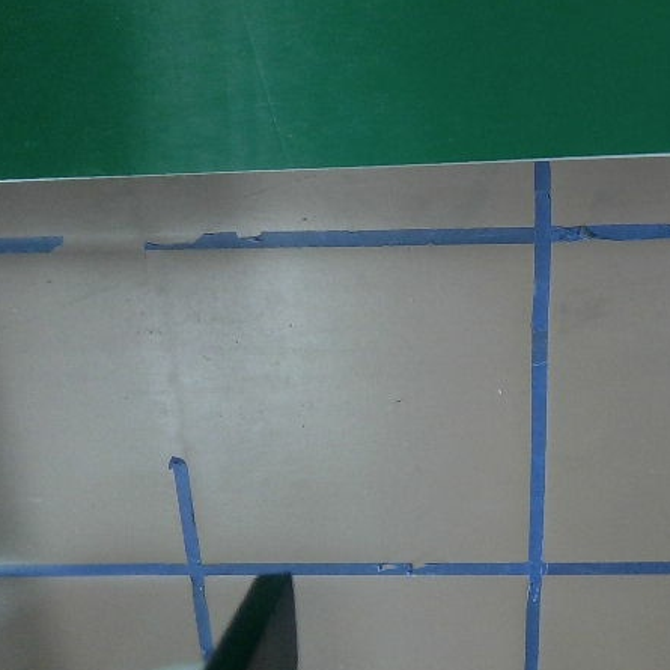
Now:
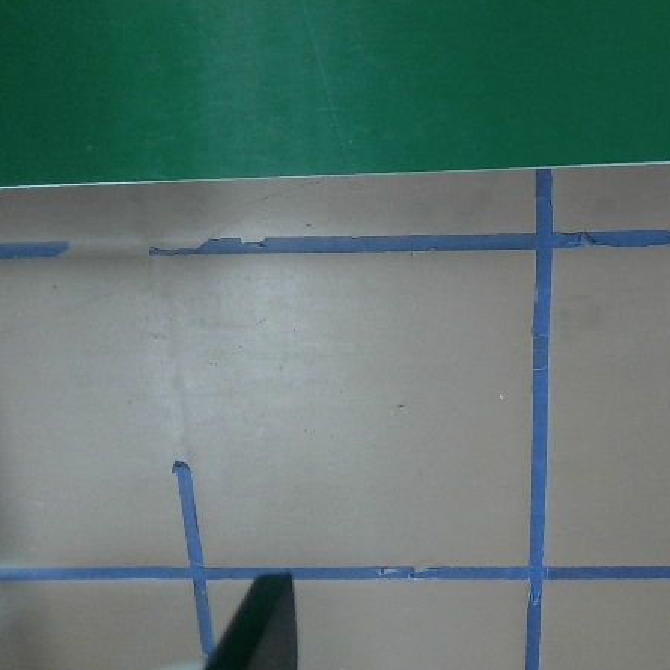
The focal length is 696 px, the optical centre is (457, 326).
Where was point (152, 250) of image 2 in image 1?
[148, 245]
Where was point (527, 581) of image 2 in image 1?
[527, 577]
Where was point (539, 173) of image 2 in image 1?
[538, 166]
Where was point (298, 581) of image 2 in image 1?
[297, 578]
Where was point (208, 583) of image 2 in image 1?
[206, 580]
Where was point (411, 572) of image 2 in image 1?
[410, 569]
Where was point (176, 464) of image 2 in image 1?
[173, 460]
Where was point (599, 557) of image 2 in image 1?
[599, 553]
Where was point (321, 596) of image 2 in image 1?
[320, 593]
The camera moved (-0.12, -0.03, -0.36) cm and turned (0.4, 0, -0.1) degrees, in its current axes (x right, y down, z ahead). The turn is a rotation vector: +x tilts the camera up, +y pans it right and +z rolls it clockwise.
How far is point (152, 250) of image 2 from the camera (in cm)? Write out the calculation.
In image 1: (148, 245)
Lens distortion: small
With the camera's turn undone = (148, 245) rotated by (-0.4, 0, 0.1) degrees = (148, 249)
Disparity in x = 148 - 152 = -4 px, too small to triangulate
Depth ≈ 44.1 cm
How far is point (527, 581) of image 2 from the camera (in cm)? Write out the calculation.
In image 1: (527, 577)
Lens distortion: small
With the camera's turn undone = (527, 577) rotated by (-0.4, 0, 0.1) degrees = (527, 583)
Disparity in y = 583 - 581 = 2 px, too small to triangulate
Depth ≈ 50.1 cm
